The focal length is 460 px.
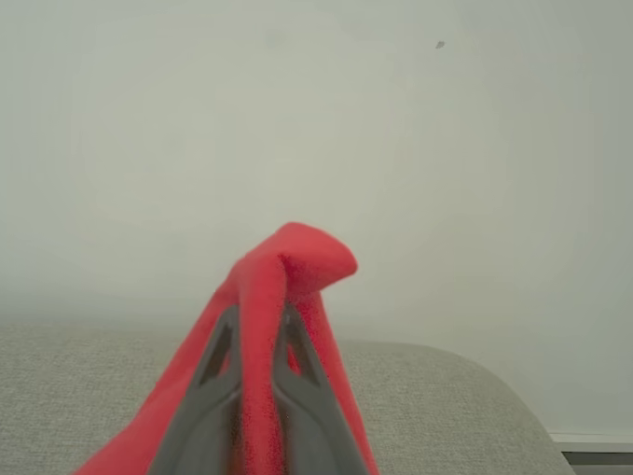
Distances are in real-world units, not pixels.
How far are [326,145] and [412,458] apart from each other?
0.834ft

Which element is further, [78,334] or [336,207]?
[336,207]

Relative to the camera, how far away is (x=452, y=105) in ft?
1.289

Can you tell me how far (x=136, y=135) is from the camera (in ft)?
1.218

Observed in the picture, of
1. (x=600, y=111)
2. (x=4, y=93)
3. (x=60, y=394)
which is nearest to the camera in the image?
(x=60, y=394)

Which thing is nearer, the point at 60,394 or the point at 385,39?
the point at 60,394

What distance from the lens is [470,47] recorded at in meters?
0.374

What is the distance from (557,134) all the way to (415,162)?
124mm

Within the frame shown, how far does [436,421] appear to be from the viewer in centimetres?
26.5

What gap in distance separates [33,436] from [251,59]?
0.290 m

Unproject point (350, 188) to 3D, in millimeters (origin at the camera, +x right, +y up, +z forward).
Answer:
(29, 42, 417)

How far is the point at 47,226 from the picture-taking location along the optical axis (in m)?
0.400

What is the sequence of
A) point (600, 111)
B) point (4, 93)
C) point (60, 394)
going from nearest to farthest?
point (60, 394) → point (4, 93) → point (600, 111)

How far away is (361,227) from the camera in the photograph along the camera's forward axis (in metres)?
0.440

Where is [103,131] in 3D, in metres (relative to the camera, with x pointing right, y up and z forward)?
(-0.171, 0.085, 0.366)

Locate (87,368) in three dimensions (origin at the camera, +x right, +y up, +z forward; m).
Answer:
(-0.124, -0.069, 0.228)

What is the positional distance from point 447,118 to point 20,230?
385 mm

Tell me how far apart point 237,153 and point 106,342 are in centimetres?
19.9

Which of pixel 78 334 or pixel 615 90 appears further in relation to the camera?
pixel 615 90

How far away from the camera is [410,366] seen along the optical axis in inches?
11.94

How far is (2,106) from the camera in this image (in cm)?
34.6

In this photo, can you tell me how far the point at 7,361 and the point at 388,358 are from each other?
0.230m

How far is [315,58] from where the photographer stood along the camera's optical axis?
0.361 m
